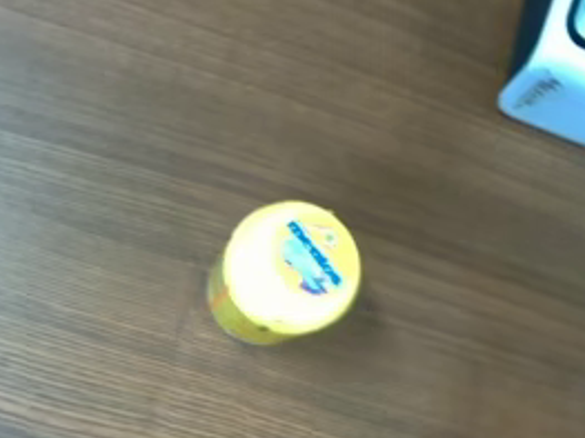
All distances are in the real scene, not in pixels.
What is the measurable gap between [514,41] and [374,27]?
98 mm

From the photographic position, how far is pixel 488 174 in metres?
0.446

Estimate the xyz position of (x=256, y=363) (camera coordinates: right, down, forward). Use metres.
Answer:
(-0.019, 0.076, 0.384)

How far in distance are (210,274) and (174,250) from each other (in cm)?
2.6

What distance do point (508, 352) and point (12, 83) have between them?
0.317 meters

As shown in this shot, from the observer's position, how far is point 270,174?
0.412m

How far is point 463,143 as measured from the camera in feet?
1.468

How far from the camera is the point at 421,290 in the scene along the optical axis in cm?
41.7

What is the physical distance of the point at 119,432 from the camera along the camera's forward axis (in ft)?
1.180

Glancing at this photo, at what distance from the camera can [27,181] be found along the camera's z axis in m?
0.379

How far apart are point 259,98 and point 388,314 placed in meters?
0.145

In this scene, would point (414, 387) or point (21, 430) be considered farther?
point (414, 387)

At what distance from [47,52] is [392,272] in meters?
0.229

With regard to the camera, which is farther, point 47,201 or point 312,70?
point 312,70

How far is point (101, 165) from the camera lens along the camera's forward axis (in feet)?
1.281

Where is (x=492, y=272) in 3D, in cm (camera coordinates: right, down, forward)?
(12.0, 3.2, 43.0)

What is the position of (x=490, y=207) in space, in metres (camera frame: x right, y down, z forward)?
(0.122, -0.007, 0.440)

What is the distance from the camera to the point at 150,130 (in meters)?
0.402

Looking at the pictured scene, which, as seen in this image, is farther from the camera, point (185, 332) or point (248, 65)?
point (248, 65)

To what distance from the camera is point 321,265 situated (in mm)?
300

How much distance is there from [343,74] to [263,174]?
8.4 centimetres

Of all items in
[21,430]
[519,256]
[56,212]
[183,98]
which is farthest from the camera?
[519,256]

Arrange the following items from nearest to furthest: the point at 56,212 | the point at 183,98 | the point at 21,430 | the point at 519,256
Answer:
1. the point at 21,430
2. the point at 56,212
3. the point at 183,98
4. the point at 519,256
